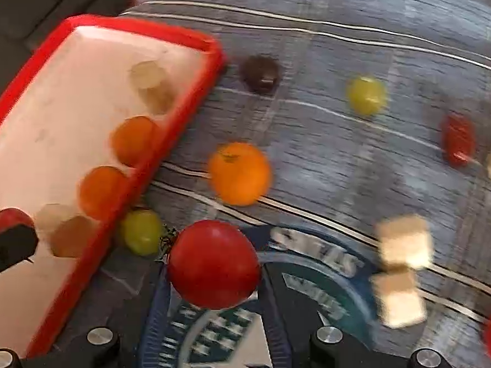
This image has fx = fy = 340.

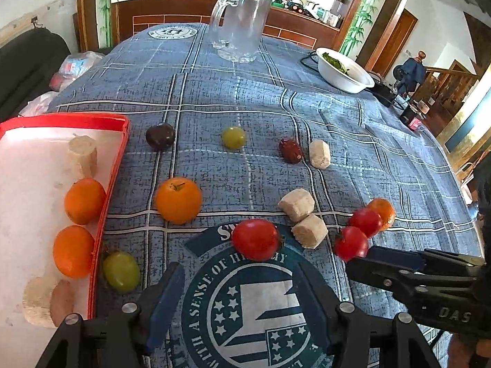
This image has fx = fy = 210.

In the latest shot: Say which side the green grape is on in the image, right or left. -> Left
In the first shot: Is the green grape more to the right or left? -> Left
